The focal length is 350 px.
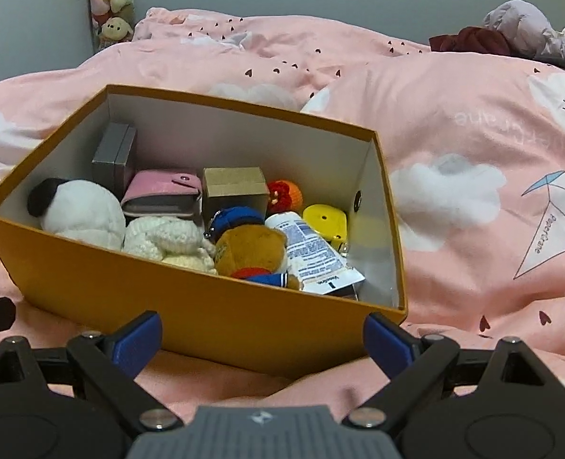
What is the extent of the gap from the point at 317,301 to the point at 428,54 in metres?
0.472

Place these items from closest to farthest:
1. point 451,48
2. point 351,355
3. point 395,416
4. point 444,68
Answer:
point 395,416, point 351,355, point 444,68, point 451,48

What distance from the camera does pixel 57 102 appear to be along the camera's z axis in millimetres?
345

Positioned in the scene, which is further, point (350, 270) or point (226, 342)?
point (350, 270)

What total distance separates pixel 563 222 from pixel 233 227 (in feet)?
0.967

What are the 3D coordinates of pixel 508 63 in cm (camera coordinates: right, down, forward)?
(34.0, -24.5, 40.8)

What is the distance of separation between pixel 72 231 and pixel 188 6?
1.959m

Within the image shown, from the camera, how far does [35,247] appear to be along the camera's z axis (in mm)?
191

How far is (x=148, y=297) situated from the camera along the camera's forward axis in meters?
0.209

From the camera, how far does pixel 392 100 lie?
15.90 inches

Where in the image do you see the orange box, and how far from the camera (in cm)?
[194, 320], 21.9 cm

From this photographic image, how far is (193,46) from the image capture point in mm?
735

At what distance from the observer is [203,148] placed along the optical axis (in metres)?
0.376

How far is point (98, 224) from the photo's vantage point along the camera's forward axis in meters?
0.258

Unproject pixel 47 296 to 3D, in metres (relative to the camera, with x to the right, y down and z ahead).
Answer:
(-0.187, 0.053, 0.236)

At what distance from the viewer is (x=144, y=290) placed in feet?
0.669

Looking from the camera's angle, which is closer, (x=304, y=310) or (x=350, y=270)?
(x=304, y=310)

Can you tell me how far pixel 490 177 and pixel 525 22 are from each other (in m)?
0.460
